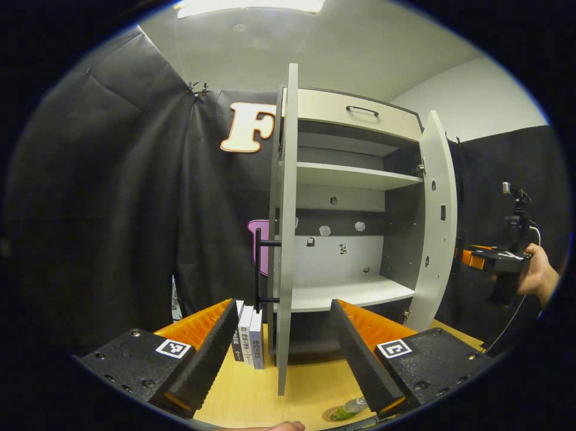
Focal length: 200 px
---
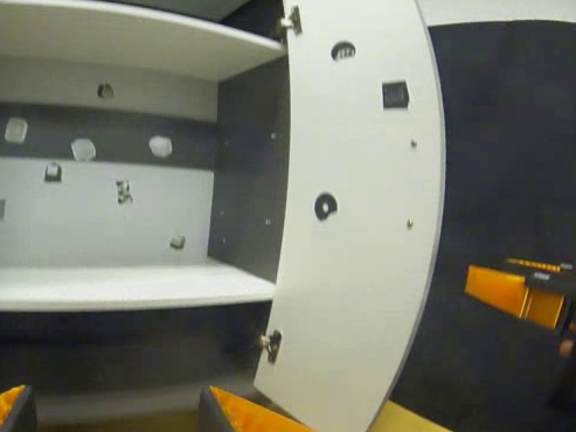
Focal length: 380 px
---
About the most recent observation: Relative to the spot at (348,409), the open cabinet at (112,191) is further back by 21.9cm.
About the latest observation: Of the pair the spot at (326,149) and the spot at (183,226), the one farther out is the spot at (183,226).
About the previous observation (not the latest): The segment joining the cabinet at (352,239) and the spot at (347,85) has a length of 206.7cm.
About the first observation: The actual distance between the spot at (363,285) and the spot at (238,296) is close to 53.7cm.
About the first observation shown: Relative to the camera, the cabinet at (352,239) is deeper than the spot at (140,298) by 32.2cm.
